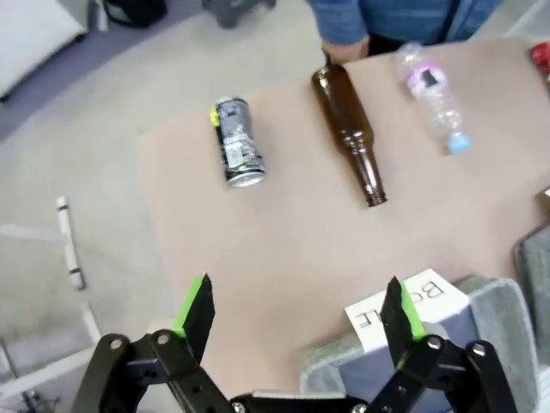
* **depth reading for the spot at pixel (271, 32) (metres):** 1.4
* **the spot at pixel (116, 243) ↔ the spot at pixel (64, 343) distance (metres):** 0.7
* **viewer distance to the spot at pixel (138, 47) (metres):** 1.5
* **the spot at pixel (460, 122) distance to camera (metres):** 0.4
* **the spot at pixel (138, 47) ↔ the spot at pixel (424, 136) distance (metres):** 1.7
